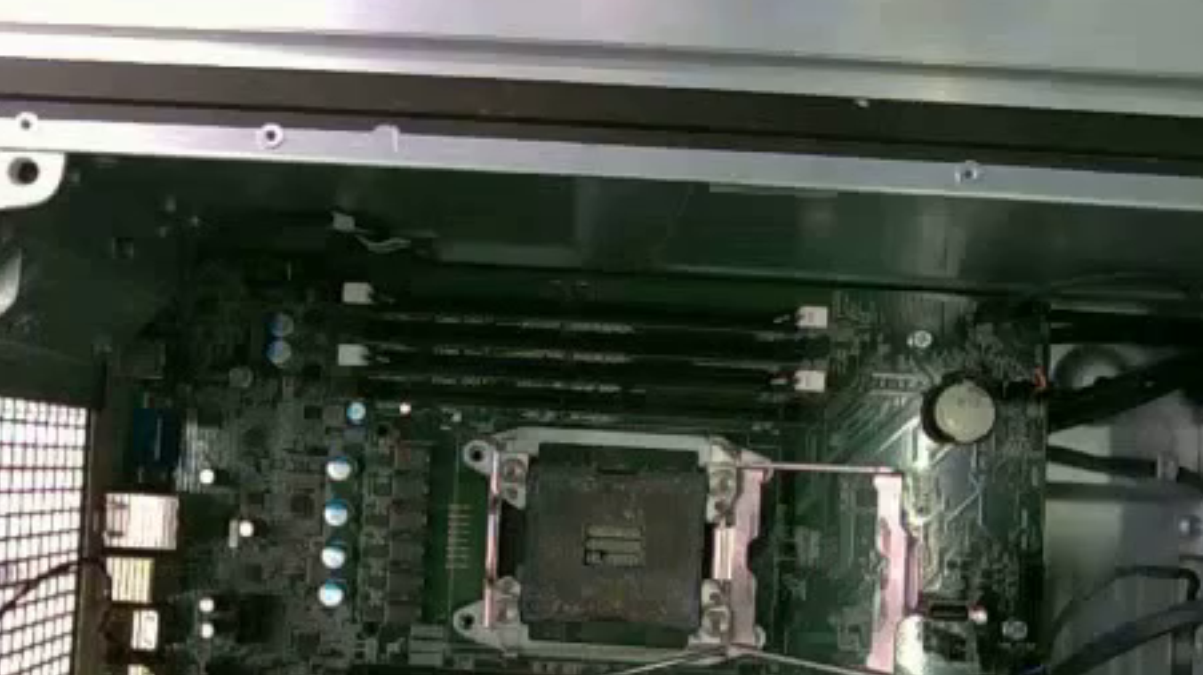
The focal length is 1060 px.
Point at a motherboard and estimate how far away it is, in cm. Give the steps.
Location: (446, 481)
Edges: (114, 589), (1034, 608)
Span in the image = √((1034 − 114)² + (608 − 589)²) = 920 px
Actual span ≈ 30.6 cm
Distance = focal length × actual span ÷ span in the image = 1060 × 30.6 ÷ 920 = 35.3 cm
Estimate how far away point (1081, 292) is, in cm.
34.7
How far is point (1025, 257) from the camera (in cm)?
30.8
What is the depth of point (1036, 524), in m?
0.36
